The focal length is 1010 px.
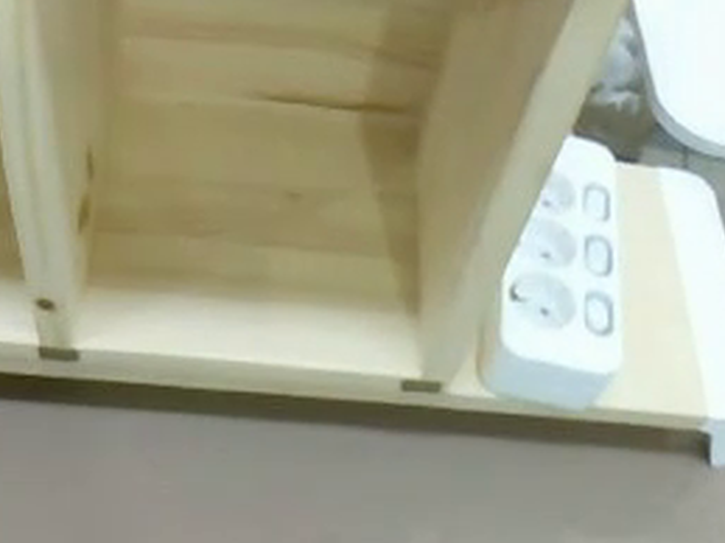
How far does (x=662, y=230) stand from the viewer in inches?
25.61

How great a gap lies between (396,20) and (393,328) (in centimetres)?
17.4

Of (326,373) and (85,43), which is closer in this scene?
(85,43)

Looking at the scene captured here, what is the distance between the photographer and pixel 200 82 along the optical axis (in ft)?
1.974

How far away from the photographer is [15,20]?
33.8 centimetres

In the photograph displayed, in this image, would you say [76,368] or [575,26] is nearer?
[575,26]

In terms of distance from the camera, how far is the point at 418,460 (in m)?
0.573

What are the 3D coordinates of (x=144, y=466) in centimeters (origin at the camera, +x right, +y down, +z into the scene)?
(-12.1, 10.5, 54.4)

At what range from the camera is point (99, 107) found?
1.702 feet

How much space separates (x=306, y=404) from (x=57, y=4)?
0.950ft

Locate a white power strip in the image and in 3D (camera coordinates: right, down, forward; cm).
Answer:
[561, 278], at (10.9, 0.3, 55.6)

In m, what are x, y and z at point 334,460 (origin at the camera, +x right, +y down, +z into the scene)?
(-0.016, 0.106, 0.564)

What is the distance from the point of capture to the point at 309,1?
0.554 meters

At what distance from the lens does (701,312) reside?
61.2 cm

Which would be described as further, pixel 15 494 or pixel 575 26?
pixel 15 494

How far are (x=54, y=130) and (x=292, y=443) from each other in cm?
24.5

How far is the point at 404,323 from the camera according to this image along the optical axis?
54.2 centimetres

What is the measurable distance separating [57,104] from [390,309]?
8.75 inches
